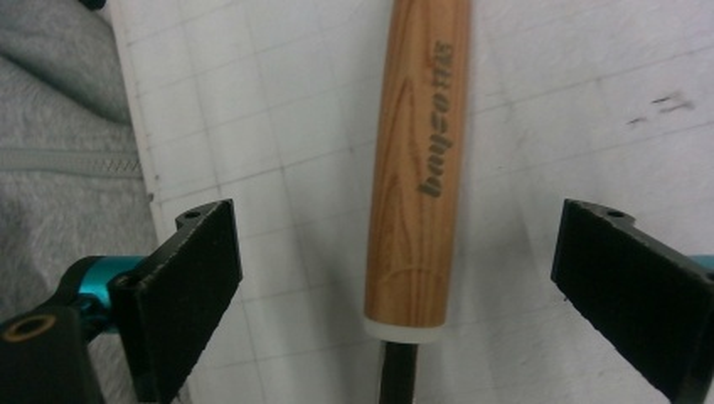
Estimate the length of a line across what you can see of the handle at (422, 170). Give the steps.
Physical span ≈ 2.2 cm
Opposite edges: (374, 166), (458, 173)
Apparent span = √((458 - 374)² + (173 - 166)²) = 84 px
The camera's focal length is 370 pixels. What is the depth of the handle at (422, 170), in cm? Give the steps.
Distance = focal length · physical span / apparent span = 370 · 2.2 / 84 = 9.7 cm
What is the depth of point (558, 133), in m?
0.103
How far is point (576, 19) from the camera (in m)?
0.102
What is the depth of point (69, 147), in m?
0.165
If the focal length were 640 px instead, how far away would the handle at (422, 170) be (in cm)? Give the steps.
Distance = focal length · physical span / apparent span = 640 · 2.2 / 84 = 16.8 cm
